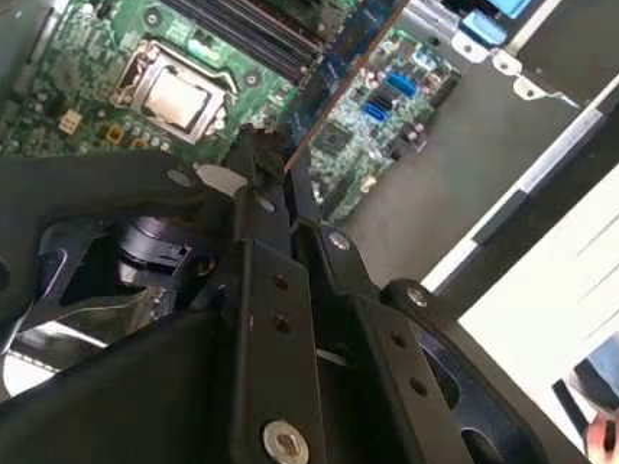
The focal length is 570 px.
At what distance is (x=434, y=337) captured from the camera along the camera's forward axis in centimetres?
11.0

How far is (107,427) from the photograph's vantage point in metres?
0.062

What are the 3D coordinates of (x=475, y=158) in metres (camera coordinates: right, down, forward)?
(0.096, -0.044, 0.343)

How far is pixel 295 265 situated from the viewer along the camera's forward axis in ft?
0.327

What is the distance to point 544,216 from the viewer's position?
0.268 m

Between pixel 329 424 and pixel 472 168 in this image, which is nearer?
pixel 329 424

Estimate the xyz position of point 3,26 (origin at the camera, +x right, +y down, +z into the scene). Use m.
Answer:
(-0.152, -0.102, 0.264)

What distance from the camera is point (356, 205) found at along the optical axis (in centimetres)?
43.9

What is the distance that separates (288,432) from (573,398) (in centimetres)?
103.0

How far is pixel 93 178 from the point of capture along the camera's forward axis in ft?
0.301

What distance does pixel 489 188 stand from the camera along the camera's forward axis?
0.319 metres

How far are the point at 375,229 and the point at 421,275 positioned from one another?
3.04 inches

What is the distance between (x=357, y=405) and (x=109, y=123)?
34.5cm

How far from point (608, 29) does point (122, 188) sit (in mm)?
248

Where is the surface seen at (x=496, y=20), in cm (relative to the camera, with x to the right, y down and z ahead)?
(7.7, -8.7, 23.7)

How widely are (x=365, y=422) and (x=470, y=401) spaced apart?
0.029 m

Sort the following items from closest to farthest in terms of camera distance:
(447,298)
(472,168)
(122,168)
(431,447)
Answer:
1. (431,447)
2. (122,168)
3. (447,298)
4. (472,168)

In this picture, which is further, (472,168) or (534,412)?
(472,168)

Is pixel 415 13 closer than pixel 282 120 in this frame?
No

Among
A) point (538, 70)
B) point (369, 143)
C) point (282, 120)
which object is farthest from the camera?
point (369, 143)

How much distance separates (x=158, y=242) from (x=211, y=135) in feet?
0.995

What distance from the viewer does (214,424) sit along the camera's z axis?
2.66 inches

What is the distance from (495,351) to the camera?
571mm
